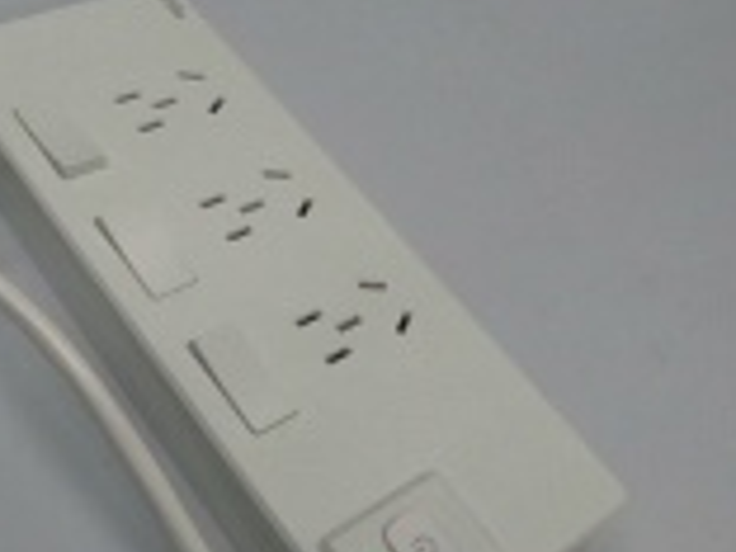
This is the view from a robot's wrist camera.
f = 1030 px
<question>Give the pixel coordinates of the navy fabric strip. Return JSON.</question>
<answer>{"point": null}</answer>
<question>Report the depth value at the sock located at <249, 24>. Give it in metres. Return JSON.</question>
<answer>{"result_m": null}</answer>
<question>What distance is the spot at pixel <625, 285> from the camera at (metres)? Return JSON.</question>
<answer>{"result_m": 0.350}</answer>
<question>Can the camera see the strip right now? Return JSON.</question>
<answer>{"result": true}</answer>
